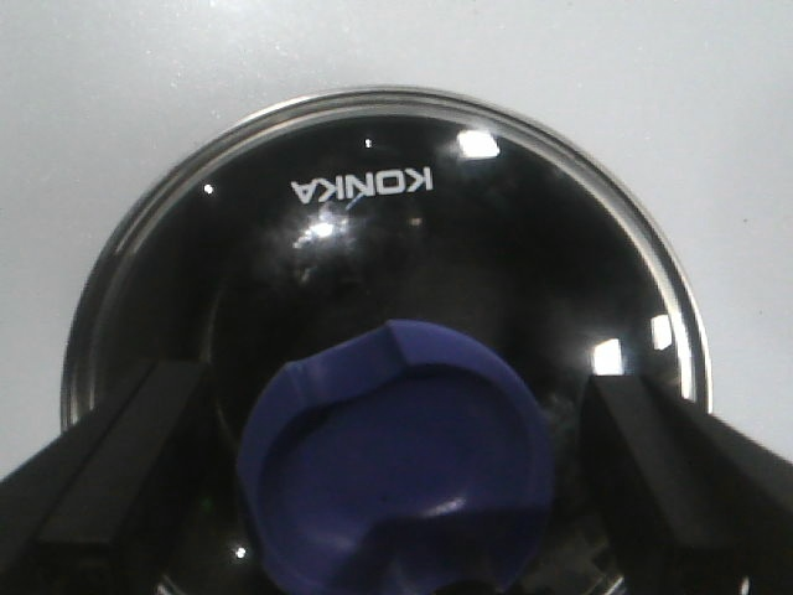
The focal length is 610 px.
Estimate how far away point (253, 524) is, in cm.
10.9
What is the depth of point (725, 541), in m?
0.075
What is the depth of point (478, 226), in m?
0.154
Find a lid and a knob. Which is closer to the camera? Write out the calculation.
Lid: at (385, 248), depth ~ 15.4 cm
Knob: at (397, 465), depth ~ 11.0 cm
Depths: 11.0 < 15.4
Closer: knob
